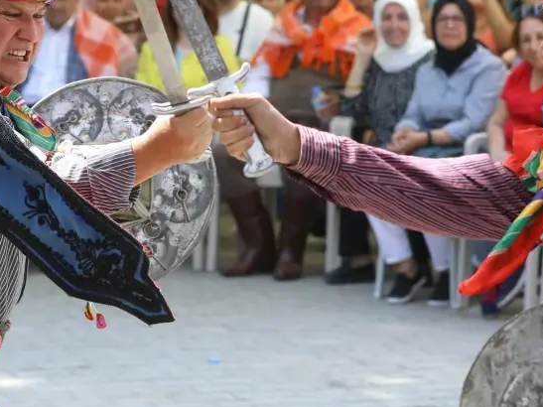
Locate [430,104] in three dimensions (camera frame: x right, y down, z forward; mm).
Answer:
(824, -513, 9347)

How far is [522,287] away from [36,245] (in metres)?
6.24

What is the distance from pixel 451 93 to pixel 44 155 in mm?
5938

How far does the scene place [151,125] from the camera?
3981 mm

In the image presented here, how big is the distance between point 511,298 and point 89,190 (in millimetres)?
5676

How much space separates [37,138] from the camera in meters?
3.46

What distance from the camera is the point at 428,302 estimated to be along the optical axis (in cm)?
937

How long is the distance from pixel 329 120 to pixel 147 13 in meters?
6.31

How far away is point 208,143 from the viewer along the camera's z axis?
12.5ft

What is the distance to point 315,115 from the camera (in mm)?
10008

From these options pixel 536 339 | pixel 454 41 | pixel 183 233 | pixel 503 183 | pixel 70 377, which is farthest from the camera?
pixel 454 41

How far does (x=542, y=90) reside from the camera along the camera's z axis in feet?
28.8

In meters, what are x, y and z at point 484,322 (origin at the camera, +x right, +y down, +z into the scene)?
(1.04, 0.58, 8.84)

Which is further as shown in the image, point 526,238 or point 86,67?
point 86,67

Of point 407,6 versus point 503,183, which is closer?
point 503,183

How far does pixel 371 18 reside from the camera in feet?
34.2

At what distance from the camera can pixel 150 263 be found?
3.48 meters

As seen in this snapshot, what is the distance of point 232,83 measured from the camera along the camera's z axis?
3.64 meters

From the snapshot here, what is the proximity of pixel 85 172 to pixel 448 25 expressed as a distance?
582 centimetres

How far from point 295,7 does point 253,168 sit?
6.72 metres

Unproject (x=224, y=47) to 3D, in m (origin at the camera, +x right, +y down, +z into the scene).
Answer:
(-0.26, -0.86, 9.88)

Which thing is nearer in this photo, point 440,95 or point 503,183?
point 503,183

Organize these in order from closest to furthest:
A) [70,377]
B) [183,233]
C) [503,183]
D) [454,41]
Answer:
[503,183], [183,233], [70,377], [454,41]
